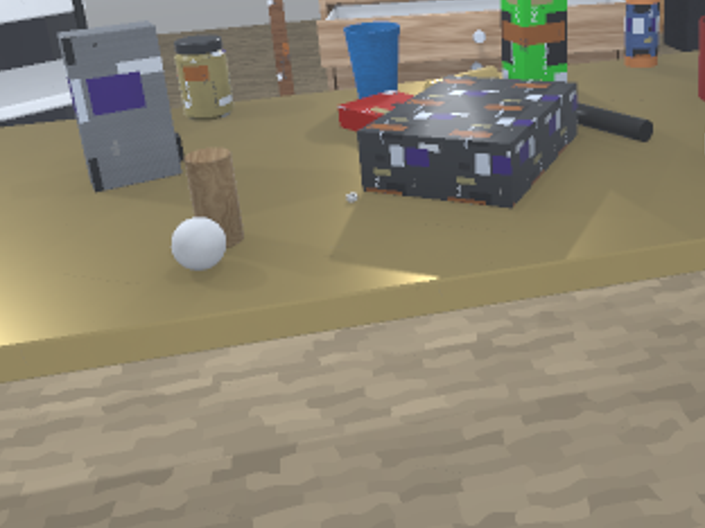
Operator: From this vantage point, how far off is the surface at (475, 188)? Roughly is fine.
Robot: 75 cm
Operator: What's the range from the camera to the box at (120, 104)? Roughly is fine.
Robot: 86 cm
Operator: How much larger is the depth of the surface at (493, 314) than that of the surface at (683, 59)? Roughly is fine.
Robot: 62 cm
